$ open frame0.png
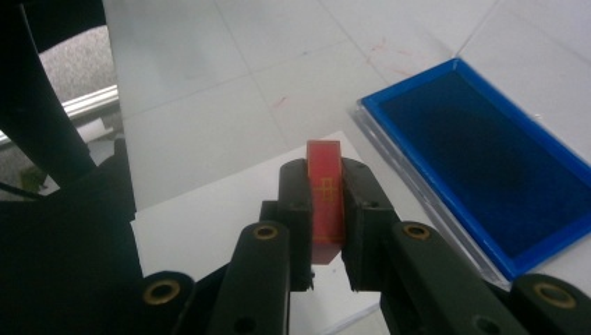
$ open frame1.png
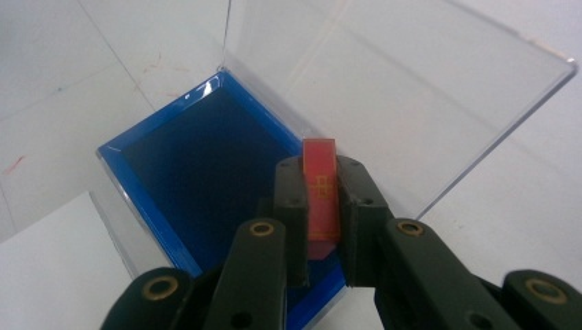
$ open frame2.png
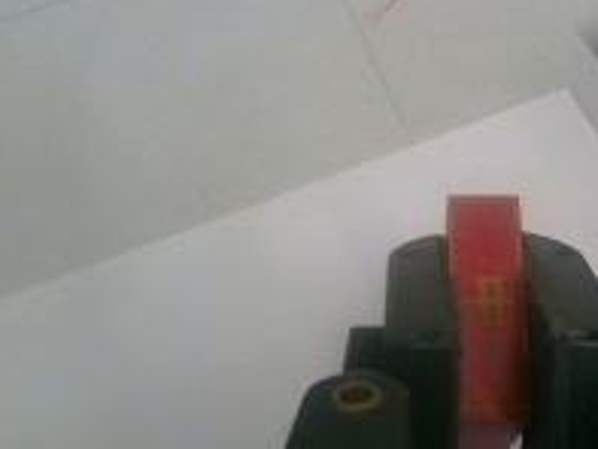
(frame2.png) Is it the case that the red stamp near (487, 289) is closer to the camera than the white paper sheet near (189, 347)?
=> Yes
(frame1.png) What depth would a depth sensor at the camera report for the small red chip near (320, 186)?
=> Around 9.2 cm
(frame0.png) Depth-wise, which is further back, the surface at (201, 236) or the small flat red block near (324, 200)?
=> The surface at (201, 236)
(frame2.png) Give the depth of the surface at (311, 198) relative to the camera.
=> Around 15.2 cm
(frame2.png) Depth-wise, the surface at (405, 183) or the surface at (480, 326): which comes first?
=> The surface at (480, 326)
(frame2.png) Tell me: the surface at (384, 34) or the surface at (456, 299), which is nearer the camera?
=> The surface at (456, 299)
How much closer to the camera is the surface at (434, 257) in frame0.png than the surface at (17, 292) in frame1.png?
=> 7.7 cm
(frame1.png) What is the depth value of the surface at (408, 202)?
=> Around 15.4 cm
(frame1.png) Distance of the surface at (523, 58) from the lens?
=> Around 19.9 cm
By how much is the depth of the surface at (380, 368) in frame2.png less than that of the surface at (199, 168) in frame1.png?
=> 7.2 cm
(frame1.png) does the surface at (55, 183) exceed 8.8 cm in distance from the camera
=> Yes
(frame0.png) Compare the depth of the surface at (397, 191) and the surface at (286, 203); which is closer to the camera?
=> The surface at (286, 203)
